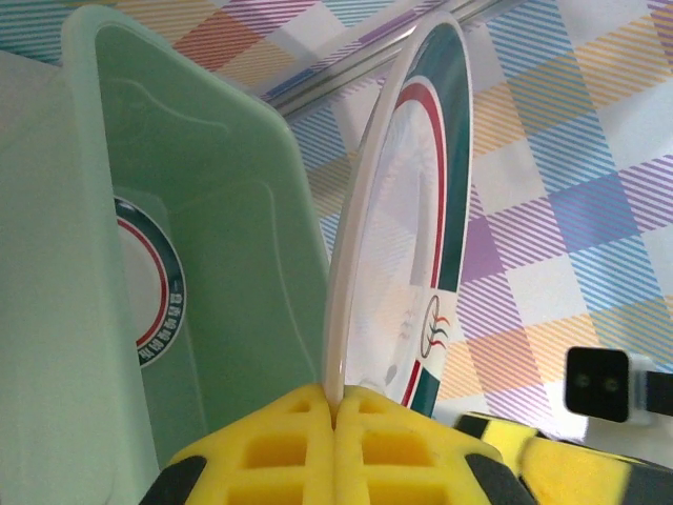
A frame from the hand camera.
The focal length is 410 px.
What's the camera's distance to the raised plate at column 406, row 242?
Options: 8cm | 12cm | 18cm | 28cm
18cm

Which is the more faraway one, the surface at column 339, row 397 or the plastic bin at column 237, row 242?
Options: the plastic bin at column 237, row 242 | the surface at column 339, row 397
the plastic bin at column 237, row 242

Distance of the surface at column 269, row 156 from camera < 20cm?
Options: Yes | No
No

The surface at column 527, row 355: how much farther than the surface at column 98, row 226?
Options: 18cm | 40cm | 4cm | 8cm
40cm

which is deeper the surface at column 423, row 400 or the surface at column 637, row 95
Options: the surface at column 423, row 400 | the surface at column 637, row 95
the surface at column 637, row 95

